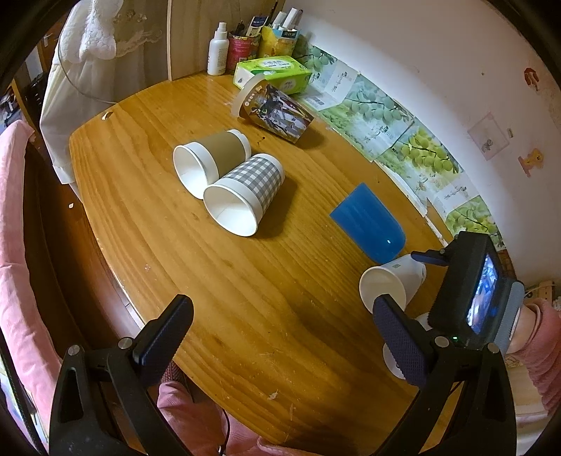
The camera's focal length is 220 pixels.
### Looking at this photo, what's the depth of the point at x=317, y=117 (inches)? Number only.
15.0

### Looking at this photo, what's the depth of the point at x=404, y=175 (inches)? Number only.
15.3

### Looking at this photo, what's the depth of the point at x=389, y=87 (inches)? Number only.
12.7

